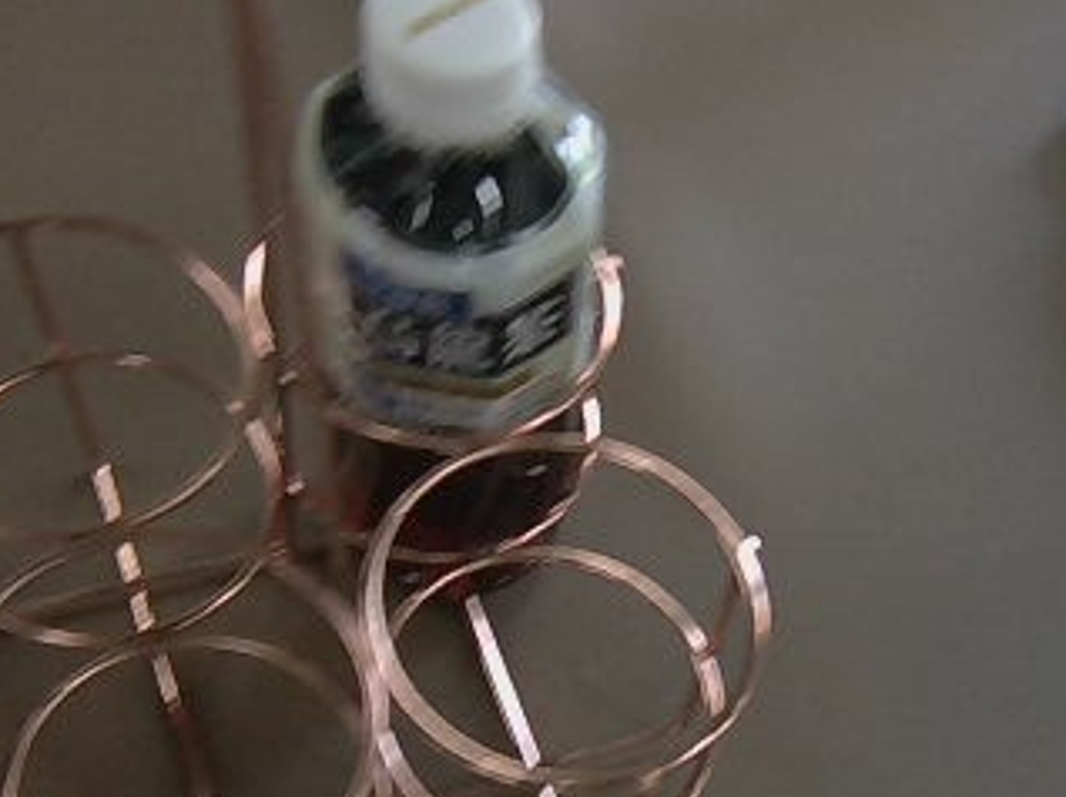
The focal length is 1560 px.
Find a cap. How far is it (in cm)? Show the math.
Location: (447, 18)
Edges: (363, 48), (541, 48)
Size in pixels = 541 - 363 = 178 px
Actual size ≈ 3.8 cm
Depth = focal length · actual size / size in pixels = 1560 · 3.8 / 178 = 33.3 cm
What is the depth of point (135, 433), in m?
0.479
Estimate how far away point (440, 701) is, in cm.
45.7
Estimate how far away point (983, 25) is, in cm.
64.6
